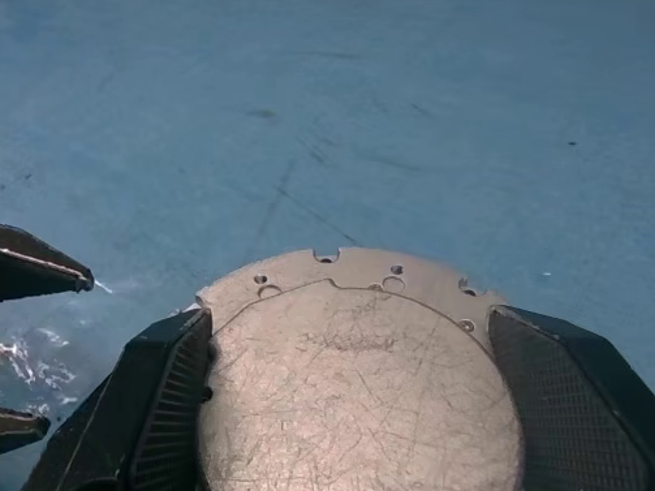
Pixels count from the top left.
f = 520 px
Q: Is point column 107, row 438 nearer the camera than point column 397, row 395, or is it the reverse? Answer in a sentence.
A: It looks like point column 107, row 438 is nearer.
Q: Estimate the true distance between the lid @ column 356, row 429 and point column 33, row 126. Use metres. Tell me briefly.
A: roughly 0.231 metres
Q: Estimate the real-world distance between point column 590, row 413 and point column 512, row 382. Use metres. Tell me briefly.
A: Somewhere around 0.023 metres.
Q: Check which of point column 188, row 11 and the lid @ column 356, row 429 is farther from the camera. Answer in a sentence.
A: I think point column 188, row 11.
